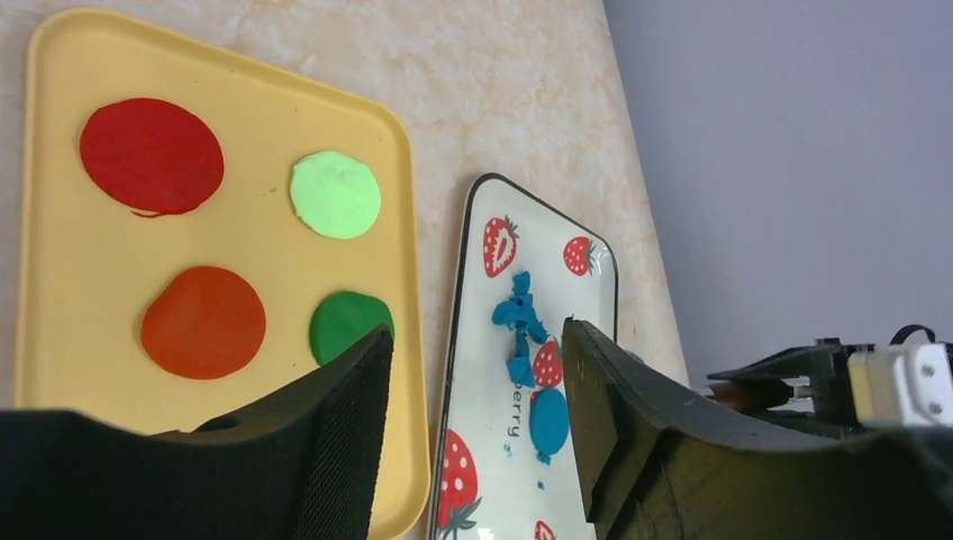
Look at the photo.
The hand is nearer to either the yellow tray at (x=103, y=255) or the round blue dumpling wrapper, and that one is the yellow tray.
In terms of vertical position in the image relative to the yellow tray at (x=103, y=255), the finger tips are further down.
